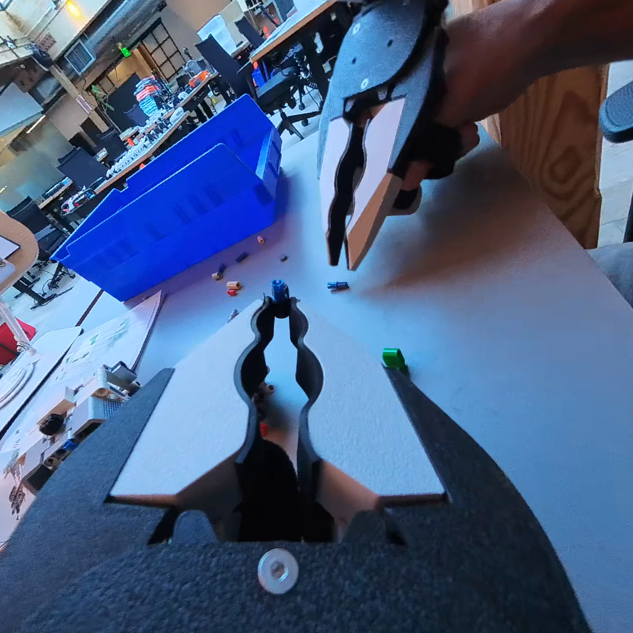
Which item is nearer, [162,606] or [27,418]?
[162,606]

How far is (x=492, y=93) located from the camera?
244mm

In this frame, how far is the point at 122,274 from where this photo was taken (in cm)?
43.2

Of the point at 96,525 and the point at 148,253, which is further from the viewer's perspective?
the point at 148,253

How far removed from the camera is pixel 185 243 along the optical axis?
0.409 m

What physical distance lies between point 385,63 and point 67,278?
216.51 inches

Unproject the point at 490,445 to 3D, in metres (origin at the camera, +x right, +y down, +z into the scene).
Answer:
(0.071, 0.056, 0.146)

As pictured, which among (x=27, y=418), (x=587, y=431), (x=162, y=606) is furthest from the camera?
(x=27, y=418)

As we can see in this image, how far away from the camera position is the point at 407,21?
0.205m

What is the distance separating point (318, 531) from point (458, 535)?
11.1 cm

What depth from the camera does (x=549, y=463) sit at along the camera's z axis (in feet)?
0.440

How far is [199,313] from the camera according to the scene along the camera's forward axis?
34.0cm

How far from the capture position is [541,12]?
225 mm

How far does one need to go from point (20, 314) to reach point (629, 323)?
577.4 centimetres

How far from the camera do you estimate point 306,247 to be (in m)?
0.331

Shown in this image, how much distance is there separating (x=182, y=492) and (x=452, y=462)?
5.5cm

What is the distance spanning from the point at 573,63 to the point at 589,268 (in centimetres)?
15.6

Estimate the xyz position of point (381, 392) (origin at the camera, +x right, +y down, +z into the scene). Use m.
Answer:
(0.016, 0.021, 0.089)

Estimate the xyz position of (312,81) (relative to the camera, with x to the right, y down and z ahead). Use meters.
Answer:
(-0.087, -2.122, 3.223)

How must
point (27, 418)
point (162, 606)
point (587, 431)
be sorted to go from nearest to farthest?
point (162, 606) < point (587, 431) < point (27, 418)

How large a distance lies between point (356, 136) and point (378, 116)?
0.023 meters

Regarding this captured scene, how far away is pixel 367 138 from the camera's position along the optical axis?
8.97 inches
